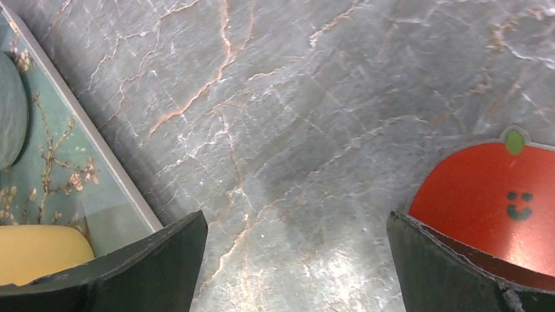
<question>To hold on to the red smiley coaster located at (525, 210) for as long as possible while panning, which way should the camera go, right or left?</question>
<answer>right</answer>
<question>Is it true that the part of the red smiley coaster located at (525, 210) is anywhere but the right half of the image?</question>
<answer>no</answer>
